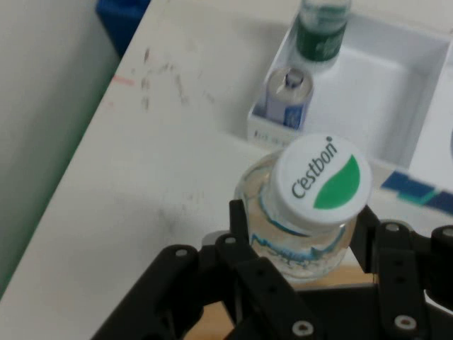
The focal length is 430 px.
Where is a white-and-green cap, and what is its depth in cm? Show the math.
Position in the image: (321, 183)
Edges: (295, 224), (347, 141)
Apparent size = √((347 − 295)² + (224 − 141)²) = 98 px
Real size ≈ 3.5 cm
Distance from the camera = focal length × real size / apparent size = 430 × 3.5 / 98 = 15.4 cm
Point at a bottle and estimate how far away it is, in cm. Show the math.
Position in the image: (323, 18)
Edges: (298, 29), (342, 37)
Apparent size = √((342 − 298)² + (37 − 29)²) = 45 px
Real size ≈ 5.5 cm
Distance from the camera = focal length × real size / apparent size = 430 × 5.5 / 45 = 52.6 cm
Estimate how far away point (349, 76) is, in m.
0.60
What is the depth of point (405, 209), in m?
0.54
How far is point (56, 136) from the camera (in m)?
0.74
